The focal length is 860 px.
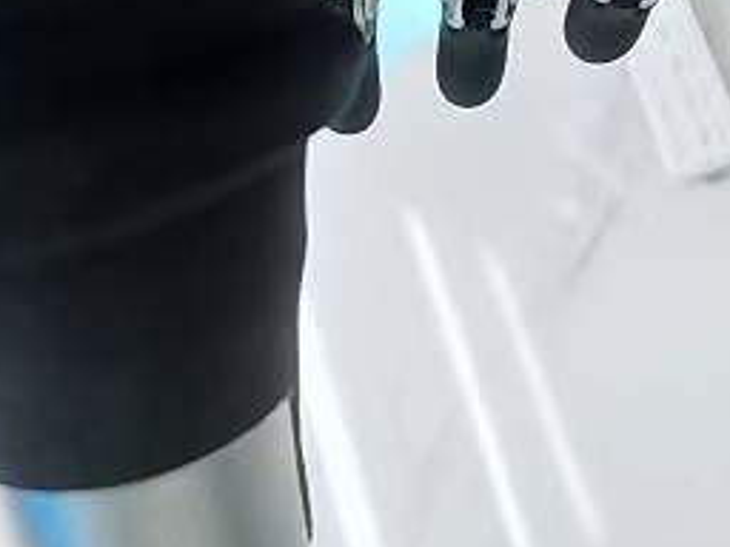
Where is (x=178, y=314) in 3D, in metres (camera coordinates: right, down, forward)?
(-0.012, 0.003, 0.056)

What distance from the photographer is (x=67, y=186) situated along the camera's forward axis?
0.173 feet

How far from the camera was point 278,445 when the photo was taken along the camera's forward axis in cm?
6.9

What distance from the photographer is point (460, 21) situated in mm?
191

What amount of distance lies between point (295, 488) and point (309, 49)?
0.119 feet

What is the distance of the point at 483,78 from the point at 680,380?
1.333ft

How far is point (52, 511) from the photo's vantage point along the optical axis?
6.1cm

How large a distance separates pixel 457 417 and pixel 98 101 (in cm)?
59.2

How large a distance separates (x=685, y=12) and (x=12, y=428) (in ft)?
2.031

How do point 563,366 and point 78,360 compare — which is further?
point 563,366

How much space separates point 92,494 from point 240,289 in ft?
0.060

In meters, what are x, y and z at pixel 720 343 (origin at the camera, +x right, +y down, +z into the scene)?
(0.218, 0.044, 0.564)

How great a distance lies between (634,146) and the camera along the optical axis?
1.998 feet

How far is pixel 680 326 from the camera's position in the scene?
1.891 ft

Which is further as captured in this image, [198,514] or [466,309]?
[466,309]

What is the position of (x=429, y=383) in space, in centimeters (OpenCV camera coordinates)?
(4.6, 8.1, 64.1)

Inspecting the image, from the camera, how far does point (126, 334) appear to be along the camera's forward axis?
5.5cm

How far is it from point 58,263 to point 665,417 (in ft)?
1.847

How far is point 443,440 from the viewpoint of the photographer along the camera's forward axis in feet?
2.062

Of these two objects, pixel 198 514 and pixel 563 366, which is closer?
pixel 198 514

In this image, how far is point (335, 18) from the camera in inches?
2.68
